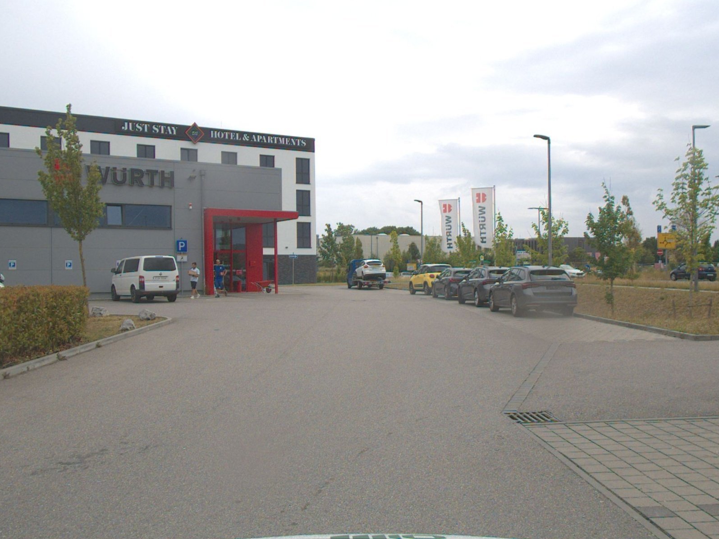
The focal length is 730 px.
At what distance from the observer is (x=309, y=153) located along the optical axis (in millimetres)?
76028

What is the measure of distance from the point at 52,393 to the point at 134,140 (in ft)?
200

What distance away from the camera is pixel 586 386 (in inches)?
358

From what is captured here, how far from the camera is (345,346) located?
1392 cm

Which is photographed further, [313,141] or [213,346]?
[313,141]

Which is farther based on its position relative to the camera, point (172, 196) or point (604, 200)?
point (172, 196)

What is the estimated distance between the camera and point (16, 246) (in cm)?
3348

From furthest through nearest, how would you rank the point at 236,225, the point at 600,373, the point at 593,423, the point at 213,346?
the point at 236,225 > the point at 213,346 > the point at 600,373 > the point at 593,423

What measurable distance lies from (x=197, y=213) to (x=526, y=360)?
29.0 meters

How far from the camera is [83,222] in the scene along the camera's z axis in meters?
20.9

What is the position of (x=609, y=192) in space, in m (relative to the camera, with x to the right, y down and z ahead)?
(10.66, -3.14, 31.21)

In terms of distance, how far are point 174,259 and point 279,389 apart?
24.0 metres

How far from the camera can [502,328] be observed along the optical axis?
17.8 meters

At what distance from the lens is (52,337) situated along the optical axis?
12624mm

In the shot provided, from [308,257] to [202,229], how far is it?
37.6m

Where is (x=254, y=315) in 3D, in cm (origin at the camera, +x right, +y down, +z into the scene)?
(-339, 141, 2330)

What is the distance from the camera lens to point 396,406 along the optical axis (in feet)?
26.0

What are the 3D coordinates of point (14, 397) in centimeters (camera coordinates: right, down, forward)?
(-411, 146, 864)

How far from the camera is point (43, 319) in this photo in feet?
39.4

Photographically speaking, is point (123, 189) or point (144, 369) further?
point (123, 189)

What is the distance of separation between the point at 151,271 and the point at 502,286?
1566 centimetres

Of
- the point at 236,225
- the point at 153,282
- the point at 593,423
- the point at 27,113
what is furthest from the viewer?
the point at 27,113

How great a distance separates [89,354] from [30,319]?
1.57 meters
